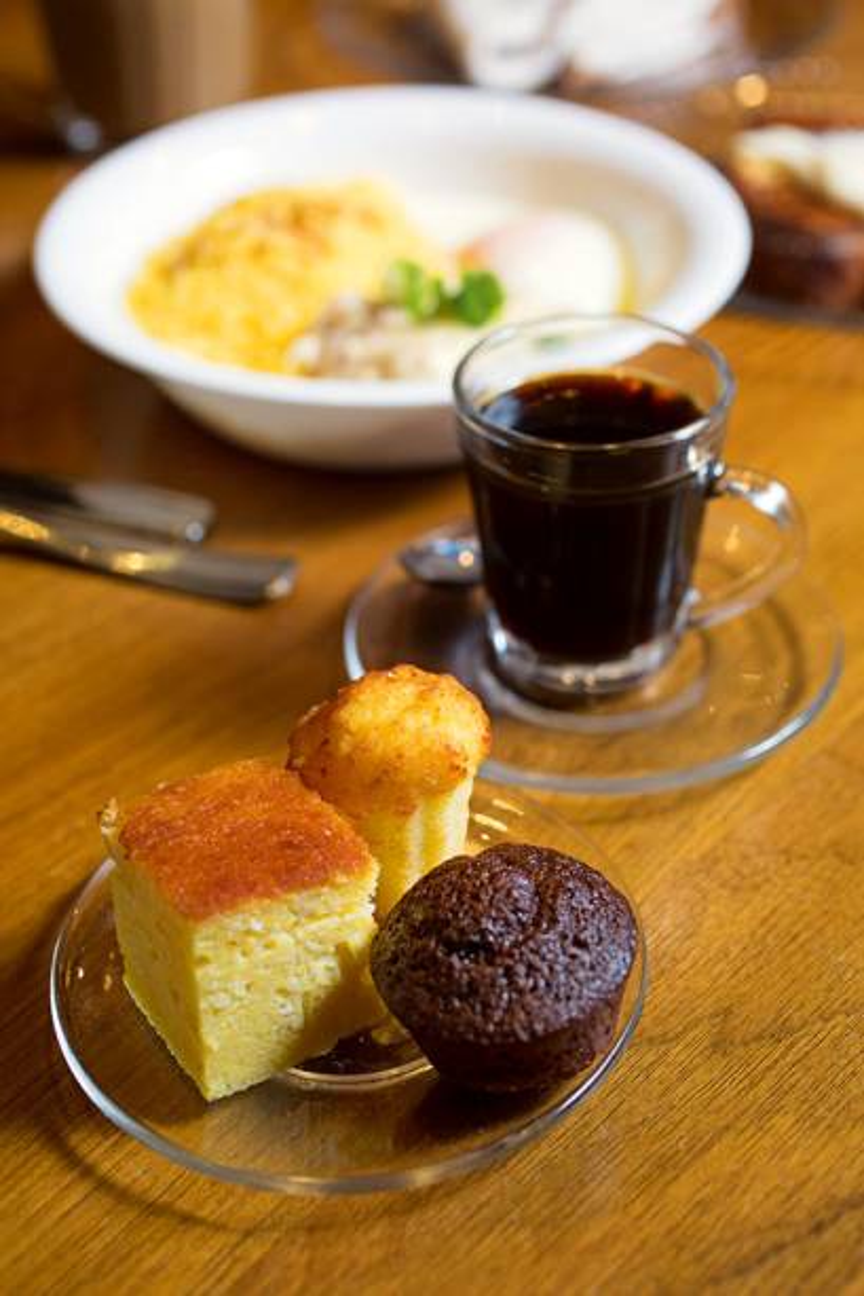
Find the depth of the white bowl. I need it in meters. Answer: 0.891 meters
Would you say the glass dessert plate at pixel (317, 1098) or the scrambled egg is farther from the camera? Answer: the scrambled egg
What's the depth of the glass coffee cup in this frame? I need it in meters. Answer: 0.641 meters
What depth does the camera see the slice of cornbread at pixel (241, 922) at? I need it in meters. Answer: 0.539 meters
How far back is the surface at (470, 242) relative to the surface at (94, 658), as seen by the camera? I need it in meters. Answer: 0.174 meters
How far would I have to move to get from the scrambled egg at pixel (275, 269) to the slice of cornbread at pixel (241, 922) in a straight line? I need it in meters. Answer: 0.321 meters
Tell me how far it is between the white bowl at pixel (415, 157) and the glass coffee cup at pixel (603, 497). I need it in meters. Answer: 0.288 meters
